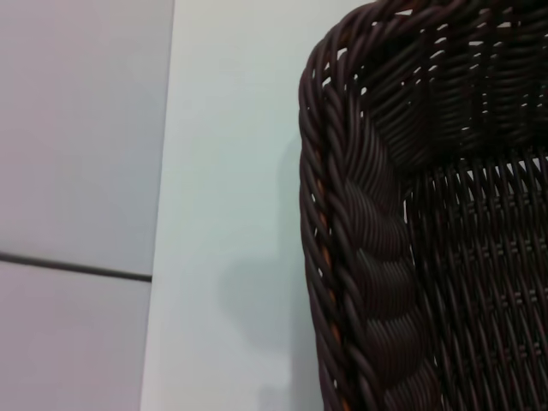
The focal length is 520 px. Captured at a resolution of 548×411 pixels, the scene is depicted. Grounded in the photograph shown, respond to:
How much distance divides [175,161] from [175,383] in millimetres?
142

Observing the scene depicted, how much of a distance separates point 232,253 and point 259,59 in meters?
0.132

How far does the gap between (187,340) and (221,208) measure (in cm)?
8.6

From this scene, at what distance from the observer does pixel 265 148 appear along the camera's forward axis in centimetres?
34.1

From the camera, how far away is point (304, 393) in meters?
0.319

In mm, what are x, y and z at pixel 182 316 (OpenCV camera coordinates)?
(-54, 69, 331)

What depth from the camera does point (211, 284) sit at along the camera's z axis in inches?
13.08

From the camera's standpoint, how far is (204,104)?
0.349 m

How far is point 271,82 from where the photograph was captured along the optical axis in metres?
0.349

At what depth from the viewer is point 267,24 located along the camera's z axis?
1.170 ft

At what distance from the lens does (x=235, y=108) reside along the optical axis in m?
0.347

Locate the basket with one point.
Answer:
[377, 258]

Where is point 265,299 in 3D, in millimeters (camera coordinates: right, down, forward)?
(-2, 58, 328)

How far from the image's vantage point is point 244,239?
13.15 inches

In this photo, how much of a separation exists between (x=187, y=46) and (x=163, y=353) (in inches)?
7.94
